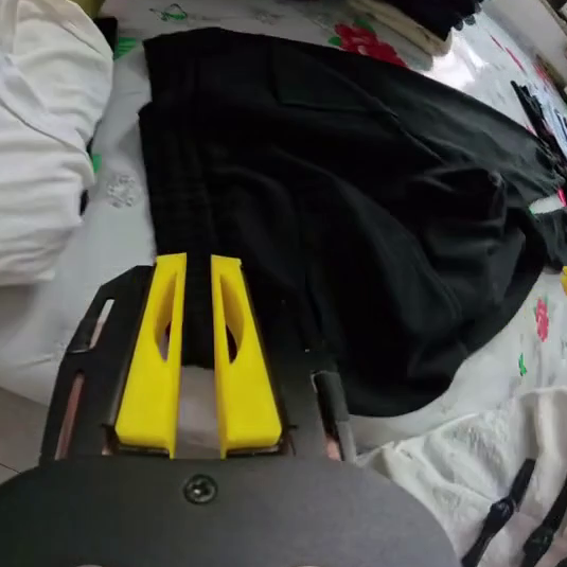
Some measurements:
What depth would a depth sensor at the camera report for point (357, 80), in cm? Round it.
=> About 43 cm.
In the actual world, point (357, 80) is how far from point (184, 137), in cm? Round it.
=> Just about 33 cm.
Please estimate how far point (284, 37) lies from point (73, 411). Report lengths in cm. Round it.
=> Looks like 58 cm.
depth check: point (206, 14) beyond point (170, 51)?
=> yes
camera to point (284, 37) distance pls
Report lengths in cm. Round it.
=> It's roughly 41 cm from the lens.
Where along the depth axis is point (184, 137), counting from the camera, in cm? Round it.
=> Somewhere near 30 cm.
